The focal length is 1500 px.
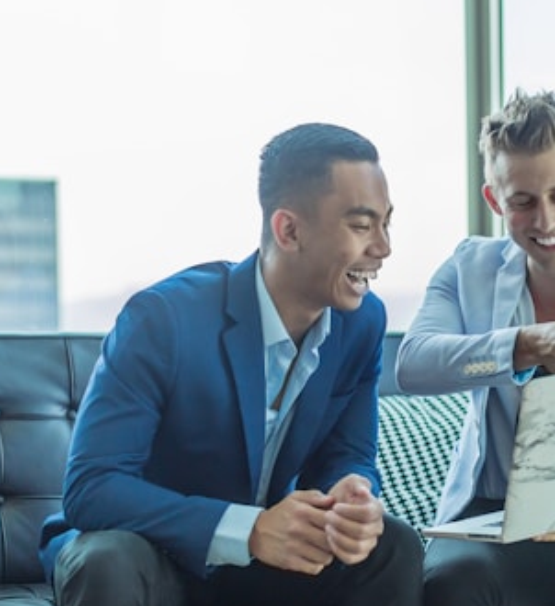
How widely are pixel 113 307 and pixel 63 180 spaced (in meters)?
0.30

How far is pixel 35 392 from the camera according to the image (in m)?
2.74

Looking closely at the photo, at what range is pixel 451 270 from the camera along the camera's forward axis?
262 centimetres

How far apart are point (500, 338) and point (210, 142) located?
1334 millimetres

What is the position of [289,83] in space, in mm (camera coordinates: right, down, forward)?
(30, -524, 3618)

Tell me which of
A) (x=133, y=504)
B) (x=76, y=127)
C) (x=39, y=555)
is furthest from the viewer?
(x=76, y=127)

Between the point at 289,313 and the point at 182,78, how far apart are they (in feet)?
4.21

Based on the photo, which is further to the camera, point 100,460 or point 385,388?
point 385,388

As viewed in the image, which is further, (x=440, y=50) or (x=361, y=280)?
(x=440, y=50)

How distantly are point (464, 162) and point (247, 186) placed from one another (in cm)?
60

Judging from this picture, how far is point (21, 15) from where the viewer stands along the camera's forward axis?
3318mm

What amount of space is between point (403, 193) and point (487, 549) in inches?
61.0

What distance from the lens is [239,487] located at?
2299mm

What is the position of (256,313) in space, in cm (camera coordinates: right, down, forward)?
(-3, 2, 232)

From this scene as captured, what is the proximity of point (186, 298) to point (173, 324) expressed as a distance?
60mm

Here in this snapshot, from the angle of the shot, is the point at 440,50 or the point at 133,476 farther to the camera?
the point at 440,50

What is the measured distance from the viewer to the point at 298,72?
3629 millimetres

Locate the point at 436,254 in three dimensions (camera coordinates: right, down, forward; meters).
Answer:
(0.40, -0.12, 3.74)

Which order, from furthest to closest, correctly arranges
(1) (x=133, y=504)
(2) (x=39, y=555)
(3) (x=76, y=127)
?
(3) (x=76, y=127) > (2) (x=39, y=555) > (1) (x=133, y=504)

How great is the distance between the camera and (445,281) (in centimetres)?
261

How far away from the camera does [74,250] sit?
3.36 meters

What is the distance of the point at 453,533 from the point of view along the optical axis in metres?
1.92

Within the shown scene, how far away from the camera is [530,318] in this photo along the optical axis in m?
2.50
